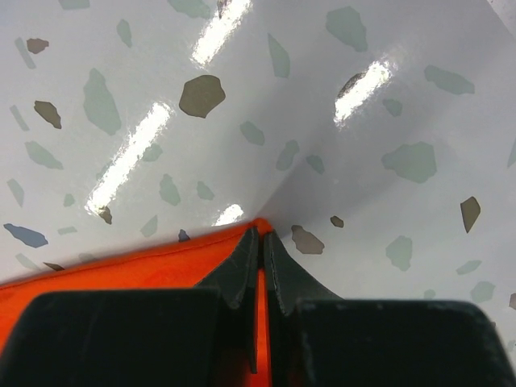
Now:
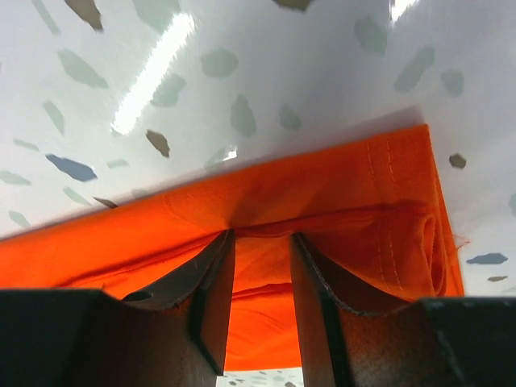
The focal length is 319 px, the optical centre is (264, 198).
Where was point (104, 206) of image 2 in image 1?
[51, 270]
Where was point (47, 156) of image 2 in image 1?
[4, 225]
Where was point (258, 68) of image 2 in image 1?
[177, 155]
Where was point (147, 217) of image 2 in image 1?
[91, 278]
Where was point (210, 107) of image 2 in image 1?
[144, 183]
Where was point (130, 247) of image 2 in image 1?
hidden
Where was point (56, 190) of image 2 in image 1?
[8, 257]
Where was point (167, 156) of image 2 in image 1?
[110, 223]
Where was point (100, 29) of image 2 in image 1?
[59, 128]
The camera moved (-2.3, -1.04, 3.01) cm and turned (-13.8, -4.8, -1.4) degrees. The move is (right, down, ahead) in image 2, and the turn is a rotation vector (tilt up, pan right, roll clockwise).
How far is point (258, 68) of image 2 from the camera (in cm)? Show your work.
Match in image 1: (177, 155)
Lens distortion: small
With the camera's turn undone = (177, 155) rotated by (13.8, 4.8, 1.4) degrees = (203, 72)
Disparity in x = 203 - 258 = -55 px
Pixels from centre = 203 - 264 = -61 px
Depth = (focal length * move right - pixels from centre * move ahead) / disparity = (319 * (-2.3) - (-61) * 3.01) / (-55) = (-733.7 - (-183.61)) / (-55) = -550.09 / (-55) = 10.0 cm
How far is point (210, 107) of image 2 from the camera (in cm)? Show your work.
Match in image 1: (144, 183)
Lens distortion: small
With the camera's turn undone = (144, 183) rotated by (13.8, 4.8, 1.4) degrees = (171, 102)
Disparity in x = 171 - 210 = -39 px
Pixels from centre = 171 - 264 = -93 px
Depth = (focal length * move right - pixels from centre * move ahead) / disparity = (319 * (-2.3) - (-93) * 3.01) / (-39) = (-733.7 - (-279.93)) / (-39) = -453.77 / (-39) = 11.6 cm
